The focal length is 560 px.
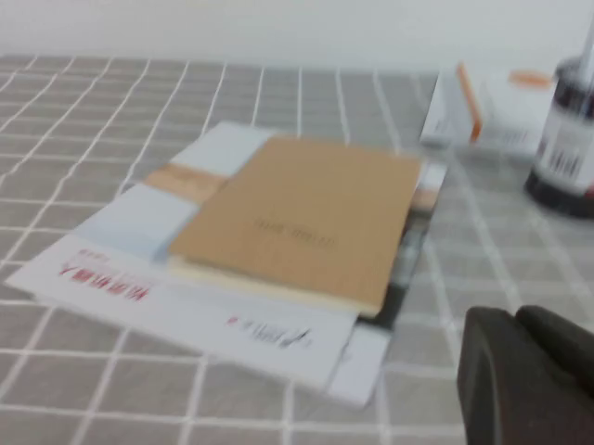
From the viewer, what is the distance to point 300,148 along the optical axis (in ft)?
1.700

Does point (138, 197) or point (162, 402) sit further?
point (138, 197)

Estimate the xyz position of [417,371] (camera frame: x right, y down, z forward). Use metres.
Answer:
(0.070, 0.079, 0.316)

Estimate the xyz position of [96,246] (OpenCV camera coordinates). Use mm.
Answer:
(-135, 11, 393)

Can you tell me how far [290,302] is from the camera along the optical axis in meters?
0.351

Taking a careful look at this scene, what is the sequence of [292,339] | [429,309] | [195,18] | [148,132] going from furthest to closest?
[195,18], [148,132], [429,309], [292,339]

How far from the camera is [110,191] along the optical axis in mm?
469

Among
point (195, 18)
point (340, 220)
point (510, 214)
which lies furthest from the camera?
point (195, 18)

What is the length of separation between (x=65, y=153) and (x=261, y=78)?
0.291 meters

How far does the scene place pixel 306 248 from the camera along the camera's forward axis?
0.383 meters

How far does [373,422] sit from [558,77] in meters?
0.324

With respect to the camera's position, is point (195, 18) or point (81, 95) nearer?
point (81, 95)

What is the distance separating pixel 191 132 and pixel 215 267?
25.1cm

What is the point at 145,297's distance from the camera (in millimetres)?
350

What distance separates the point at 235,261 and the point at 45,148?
0.271 metres

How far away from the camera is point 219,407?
0.289 meters

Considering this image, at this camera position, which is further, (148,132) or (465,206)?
(148,132)

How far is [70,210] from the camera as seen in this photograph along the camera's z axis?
44.1cm

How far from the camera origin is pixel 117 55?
2.483 ft

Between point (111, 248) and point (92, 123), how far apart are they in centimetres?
24.4

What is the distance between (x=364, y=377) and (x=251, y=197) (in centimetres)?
18.4

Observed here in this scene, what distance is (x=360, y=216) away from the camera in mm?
424

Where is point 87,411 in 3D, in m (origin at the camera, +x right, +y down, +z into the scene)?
(-0.102, 0.091, 0.284)
